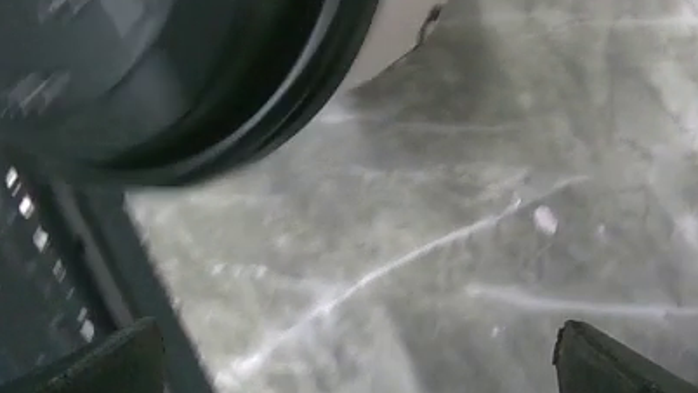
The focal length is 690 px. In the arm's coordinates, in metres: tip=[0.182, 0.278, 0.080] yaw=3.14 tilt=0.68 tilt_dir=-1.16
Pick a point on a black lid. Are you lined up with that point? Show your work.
Black lid: at (125, 9)
Spot straight below the gripper: (436, 257)
Error right in the picture ≈ -0.010 m
Error up in the picture ≈ 0.064 m
Picture right, in the arm's axes = (cos(yaw), sin(yaw)) = (cos(3.14), sin(3.14)) = (-1.000, 0.002)
Picture up, in the arm's axes = (-sin(yaw), cos(yaw)) = (-0.002, -1.000)
Move = error right × picture right + error up × picture up = -0.010 × (-1.000, 0.002) + 0.064 × (-0.002, -1.000) = (0.010, -0.064) m
Goal = tip + move = (0.182, 0.278) + (0.010, -0.064) = (0.192, 0.214) m
Distance to move = √(0.010² + (-0.064)²) = 0.065 m
Lined up (within 0.02 m)? 0.065 ≥ 0.02, so no
